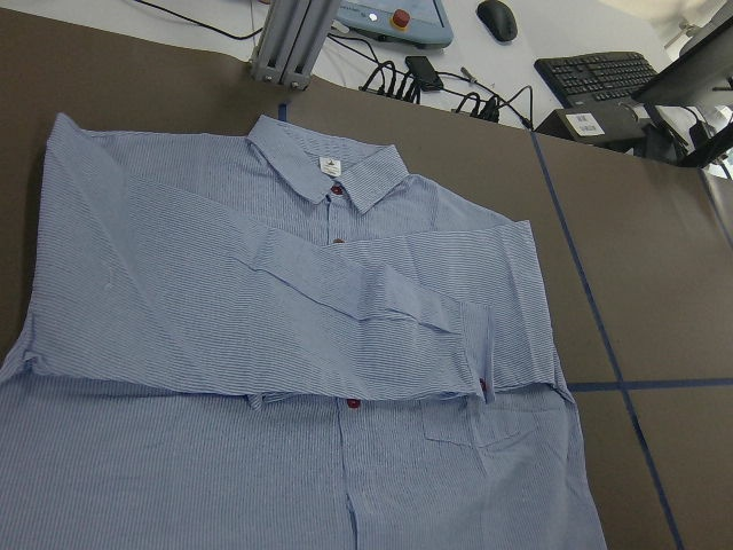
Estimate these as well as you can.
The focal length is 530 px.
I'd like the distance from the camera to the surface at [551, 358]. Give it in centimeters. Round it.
60 cm

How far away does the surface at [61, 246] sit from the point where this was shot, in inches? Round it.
17 in

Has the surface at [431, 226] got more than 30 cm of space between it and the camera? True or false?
True

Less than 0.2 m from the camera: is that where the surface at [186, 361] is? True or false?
False

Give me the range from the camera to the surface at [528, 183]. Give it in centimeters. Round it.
75 cm

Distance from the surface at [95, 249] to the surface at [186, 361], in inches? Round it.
5 in

